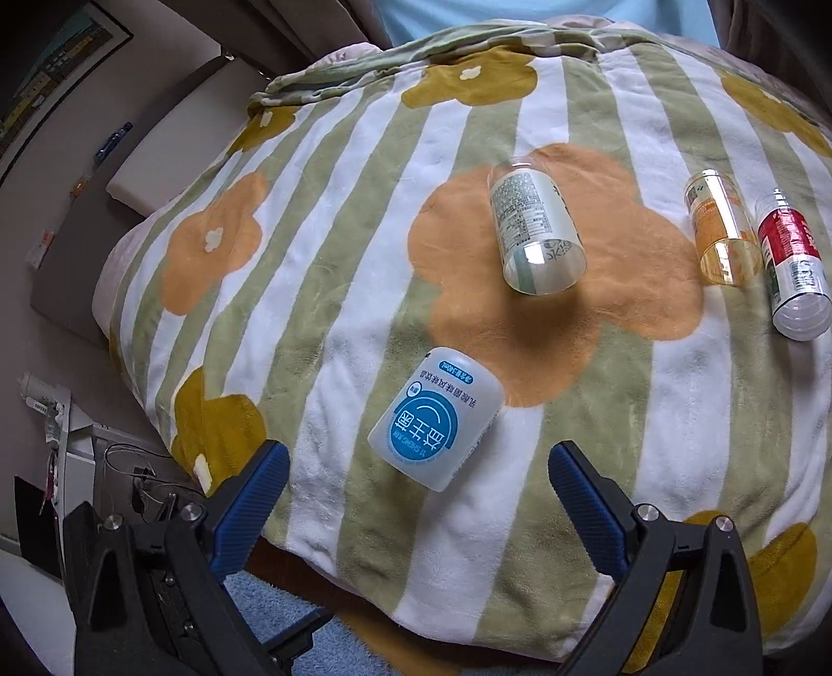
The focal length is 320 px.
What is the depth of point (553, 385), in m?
0.20
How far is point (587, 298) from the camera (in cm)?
20.9
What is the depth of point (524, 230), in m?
0.19
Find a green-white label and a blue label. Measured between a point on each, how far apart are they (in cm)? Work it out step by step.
Green-white label: pixel (536, 234), depth ~ 18.4 cm
Blue label: pixel (437, 419), depth ~ 17.3 cm
Gap in the image plane ~ 12.9 cm
Depth gap = 18.4 - 17.3 = 1.1 cm
Total distance = sqrt(gap in the image plane**2 + depth gap**2) = sqrt(12.9**2 + 1.1**2) = 12.9 cm
